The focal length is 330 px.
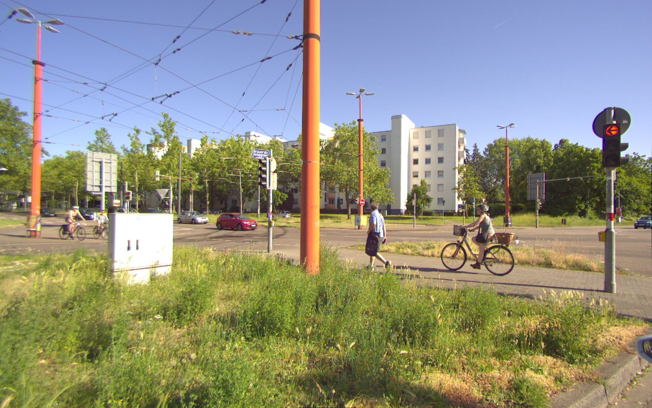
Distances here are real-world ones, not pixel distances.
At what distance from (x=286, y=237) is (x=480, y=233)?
13.0 m

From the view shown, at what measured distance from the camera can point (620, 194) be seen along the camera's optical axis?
6001 cm

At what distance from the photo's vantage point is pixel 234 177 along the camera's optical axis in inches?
2637

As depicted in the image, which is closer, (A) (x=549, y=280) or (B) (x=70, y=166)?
(A) (x=549, y=280)

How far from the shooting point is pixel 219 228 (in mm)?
27575

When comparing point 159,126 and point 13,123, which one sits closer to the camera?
point 159,126

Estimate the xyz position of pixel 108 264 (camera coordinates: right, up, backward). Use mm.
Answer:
(-4174, -1053, -6350)

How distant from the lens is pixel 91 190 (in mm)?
28671

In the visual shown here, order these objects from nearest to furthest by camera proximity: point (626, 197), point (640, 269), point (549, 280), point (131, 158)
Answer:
point (549, 280) < point (640, 269) < point (131, 158) < point (626, 197)

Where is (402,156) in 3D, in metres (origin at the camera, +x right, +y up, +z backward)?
(15.55, 10.22, -70.61)

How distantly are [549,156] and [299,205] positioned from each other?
72493 millimetres

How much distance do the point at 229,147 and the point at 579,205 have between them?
61.9 m

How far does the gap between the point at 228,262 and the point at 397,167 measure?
6569 cm

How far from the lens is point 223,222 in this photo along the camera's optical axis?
1175 inches

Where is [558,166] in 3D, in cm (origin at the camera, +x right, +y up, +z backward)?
(4058, 684, -5905)

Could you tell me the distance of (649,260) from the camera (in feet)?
34.1

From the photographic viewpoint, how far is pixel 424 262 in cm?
978

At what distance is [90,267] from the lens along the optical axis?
6.08m

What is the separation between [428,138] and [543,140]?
1083 inches

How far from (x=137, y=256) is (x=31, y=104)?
2006 cm

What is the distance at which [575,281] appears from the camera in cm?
721

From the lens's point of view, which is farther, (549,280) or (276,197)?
(276,197)

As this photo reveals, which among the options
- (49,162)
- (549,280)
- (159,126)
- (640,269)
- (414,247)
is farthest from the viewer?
(49,162)
